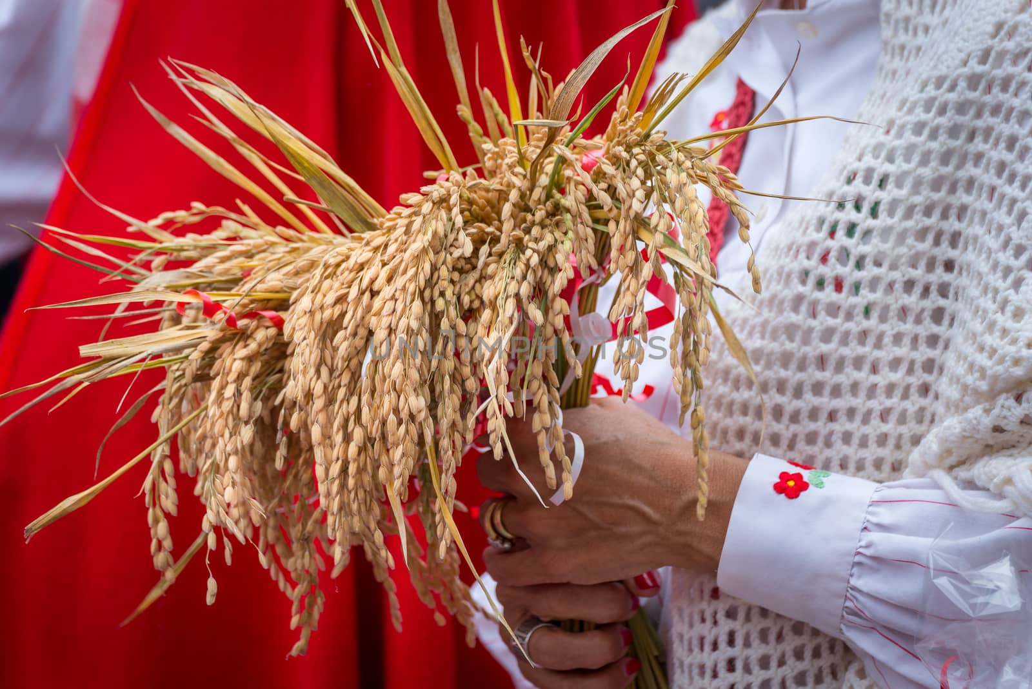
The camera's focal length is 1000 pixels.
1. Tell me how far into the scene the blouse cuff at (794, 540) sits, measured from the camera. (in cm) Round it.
It's about 49 centimetres away.
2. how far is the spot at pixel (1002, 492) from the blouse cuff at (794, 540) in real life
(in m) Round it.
That's roughly 0.10 metres.
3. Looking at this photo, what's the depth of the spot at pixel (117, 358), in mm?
456 millimetres from the camera.
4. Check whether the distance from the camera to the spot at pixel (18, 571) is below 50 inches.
yes
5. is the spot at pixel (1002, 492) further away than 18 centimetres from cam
yes
